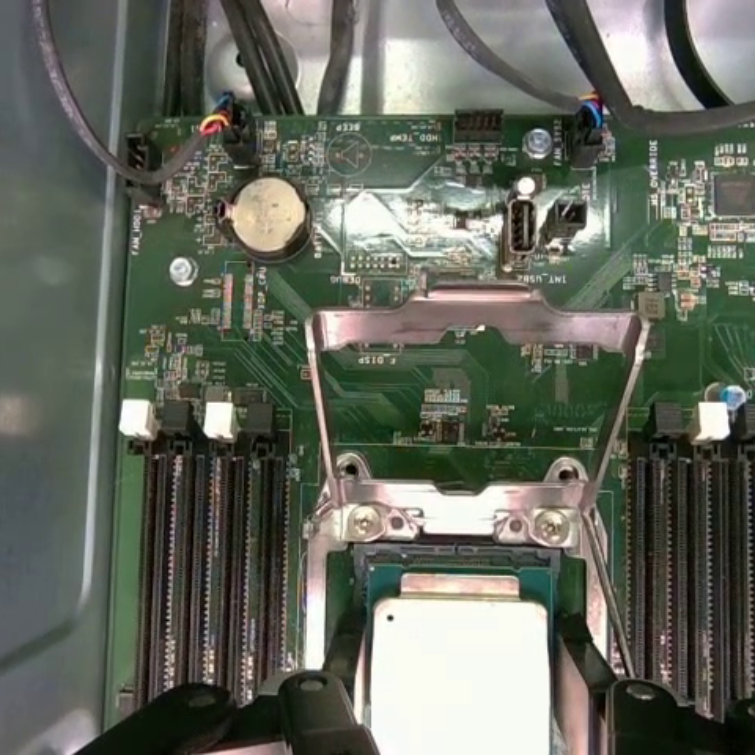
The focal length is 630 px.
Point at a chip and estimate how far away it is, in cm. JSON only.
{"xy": [736, 189], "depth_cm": 16.3}
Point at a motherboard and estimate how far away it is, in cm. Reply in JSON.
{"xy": [747, 239], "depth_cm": 16.2}
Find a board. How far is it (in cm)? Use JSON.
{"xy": [702, 220], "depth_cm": 16.3}
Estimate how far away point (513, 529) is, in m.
0.156
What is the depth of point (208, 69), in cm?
19.1
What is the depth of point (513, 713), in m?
0.145
